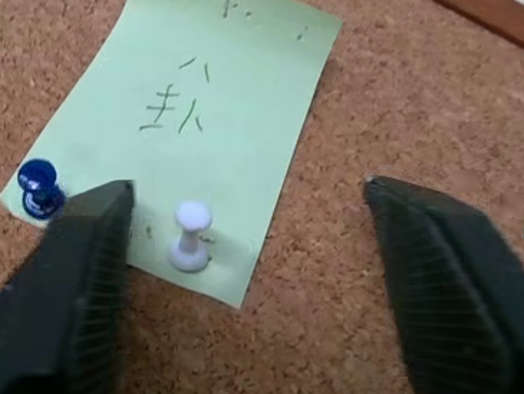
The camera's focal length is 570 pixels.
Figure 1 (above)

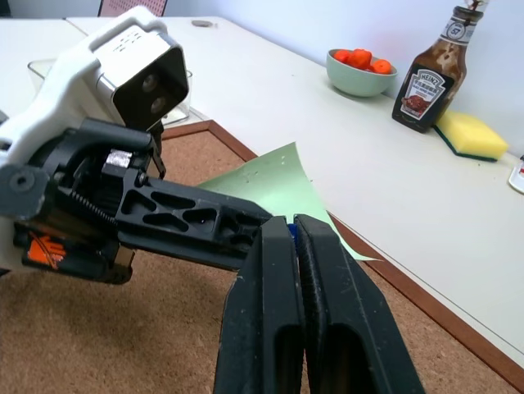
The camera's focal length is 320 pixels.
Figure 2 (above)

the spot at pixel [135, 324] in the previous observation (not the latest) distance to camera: 99 millimeters.
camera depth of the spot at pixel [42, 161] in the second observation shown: 118 millimeters.
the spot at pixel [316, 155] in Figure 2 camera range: 397 millimeters.
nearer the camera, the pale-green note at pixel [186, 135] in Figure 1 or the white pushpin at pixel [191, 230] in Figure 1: The white pushpin.
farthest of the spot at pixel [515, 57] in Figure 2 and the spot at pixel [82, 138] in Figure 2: The spot at pixel [515, 57] in Figure 2.
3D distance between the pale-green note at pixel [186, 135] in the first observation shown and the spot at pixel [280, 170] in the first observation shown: 22 millimeters.
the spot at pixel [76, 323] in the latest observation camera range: 179 millimeters.
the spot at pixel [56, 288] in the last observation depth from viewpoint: 192 millimeters.
